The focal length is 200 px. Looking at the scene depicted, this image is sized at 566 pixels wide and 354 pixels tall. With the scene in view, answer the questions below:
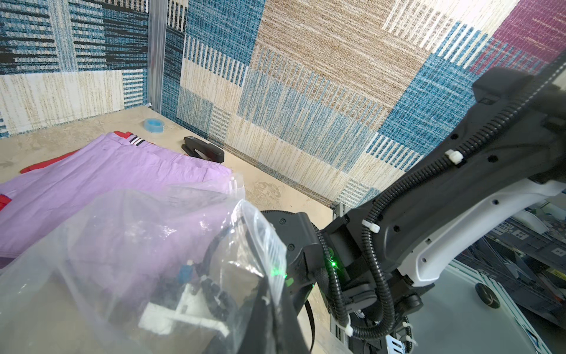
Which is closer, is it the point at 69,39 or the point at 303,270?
the point at 303,270

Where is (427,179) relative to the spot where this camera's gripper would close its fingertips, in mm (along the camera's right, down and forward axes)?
(137, -44, 81)

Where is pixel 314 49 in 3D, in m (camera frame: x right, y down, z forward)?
(0.104, -0.294, 0.508)

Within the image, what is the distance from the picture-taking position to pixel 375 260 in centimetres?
18.5

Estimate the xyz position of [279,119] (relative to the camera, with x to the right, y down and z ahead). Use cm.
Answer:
(1.7, -15.3, 61.4)

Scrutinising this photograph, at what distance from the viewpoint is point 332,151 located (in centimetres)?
59.7

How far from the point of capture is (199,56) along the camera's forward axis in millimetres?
620

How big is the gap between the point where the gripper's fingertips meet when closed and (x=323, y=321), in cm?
33.6

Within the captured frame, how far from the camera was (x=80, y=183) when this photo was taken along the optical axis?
1.065 ft

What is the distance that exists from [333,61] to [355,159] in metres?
0.261

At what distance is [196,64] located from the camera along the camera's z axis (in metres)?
0.634

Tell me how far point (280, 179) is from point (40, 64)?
2.082 feet

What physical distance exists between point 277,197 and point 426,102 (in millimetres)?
438

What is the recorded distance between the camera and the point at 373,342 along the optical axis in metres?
0.347

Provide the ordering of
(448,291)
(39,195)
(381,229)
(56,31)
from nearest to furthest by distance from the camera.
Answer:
(381,229)
(39,195)
(56,31)
(448,291)

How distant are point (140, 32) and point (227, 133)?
1.213 feet

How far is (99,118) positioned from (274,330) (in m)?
0.716

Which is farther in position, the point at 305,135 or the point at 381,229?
the point at 305,135

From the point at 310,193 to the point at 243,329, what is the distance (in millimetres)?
573

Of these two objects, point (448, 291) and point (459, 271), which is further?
point (459, 271)

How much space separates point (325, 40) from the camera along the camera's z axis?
1.614 ft

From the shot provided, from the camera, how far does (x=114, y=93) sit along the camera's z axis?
1.958 feet

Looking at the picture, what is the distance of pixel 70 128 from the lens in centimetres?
48.3

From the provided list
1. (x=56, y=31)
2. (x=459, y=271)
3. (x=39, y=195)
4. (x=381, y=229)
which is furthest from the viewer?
(x=459, y=271)

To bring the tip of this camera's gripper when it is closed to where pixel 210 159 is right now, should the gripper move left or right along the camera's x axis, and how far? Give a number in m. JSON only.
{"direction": "left", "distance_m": 0.170}

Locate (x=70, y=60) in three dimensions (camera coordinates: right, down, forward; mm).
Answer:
(-479, -246, 465)

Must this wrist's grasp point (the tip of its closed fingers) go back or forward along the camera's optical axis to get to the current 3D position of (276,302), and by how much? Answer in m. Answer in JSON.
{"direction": "back", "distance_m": 0.020}
